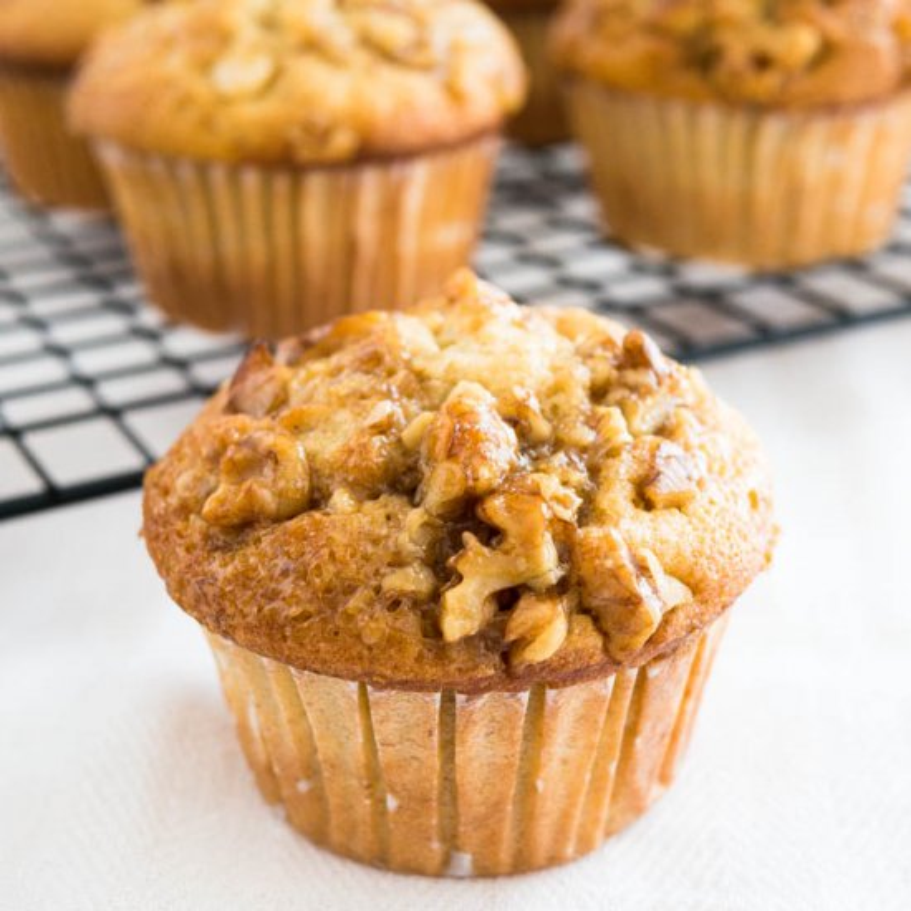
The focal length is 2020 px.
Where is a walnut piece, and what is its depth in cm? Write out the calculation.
Pixel: (501, 559)
Edges: (448, 641), (542, 496)
Size in pixels = √((542 - 448)² + (641 - 496)²) = 173 px
Real size ≈ 2.0 cm
Distance from the camera = focal length · real size / size in pixels = 2020 · 2.0 / 173 = 23.4 cm
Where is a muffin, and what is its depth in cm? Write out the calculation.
Pixel: (462, 575)
Edges: (184, 610), (771, 525)
Size in pixels = √((771 - 184)² + (610 - 525)²) = 593 px
Real size ≈ 7.3 cm
Distance from the camera = focal length · real size / size in pixels = 2020 · 7.3 / 593 = 24.9 cm
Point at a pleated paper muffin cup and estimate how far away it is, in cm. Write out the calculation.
Pixel: (462, 761)
Edges: (249, 761), (681, 756)
Size in pixels = √((681 - 249)² + (761 - 756)²) = 432 px
Real size ≈ 5.4 cm
Distance from the camera = focal length · real size / size in pixels = 2020 · 5.4 / 432 = 25.2 cm
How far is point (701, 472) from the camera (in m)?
0.254
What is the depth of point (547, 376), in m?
0.260
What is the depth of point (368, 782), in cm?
25.5
